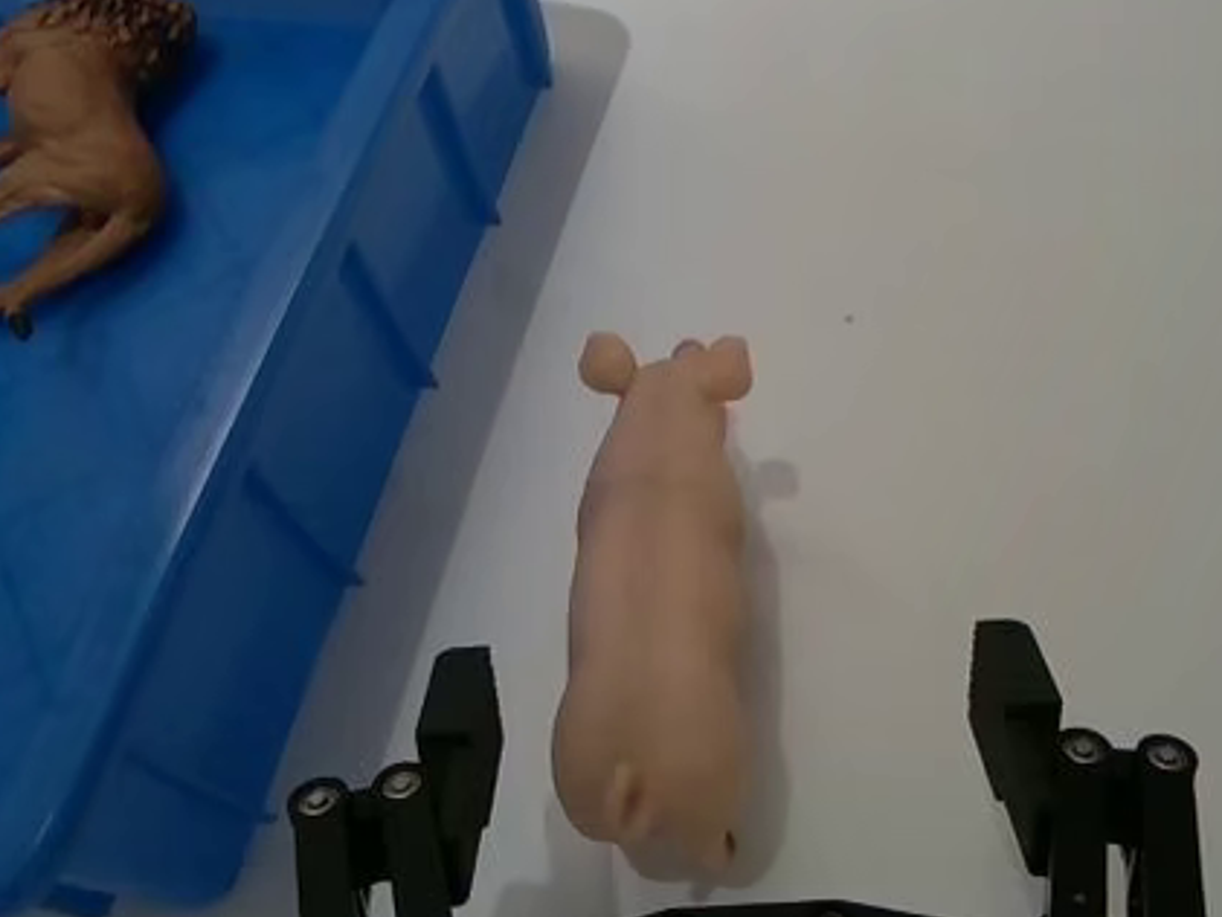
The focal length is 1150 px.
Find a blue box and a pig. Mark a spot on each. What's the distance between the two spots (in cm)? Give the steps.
Blue box: pixel (88, 532), depth: about 24.0 cm
Pig: pixel (651, 750), depth: about 16.0 cm
Difference in the image plane: about 12.4 cm
Depth difference = 24.0 - 16.0 = 8.0 cm
Distance = sqrt(difference in the image plane^2 + depth difference^2) = sqrt(12.4^2 + 8.0^2) = 14.8 cm
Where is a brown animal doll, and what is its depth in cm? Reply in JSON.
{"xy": [76, 62], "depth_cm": 27.4}
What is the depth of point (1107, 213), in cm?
26.7
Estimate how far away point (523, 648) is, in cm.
22.2
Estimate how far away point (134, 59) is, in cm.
28.6
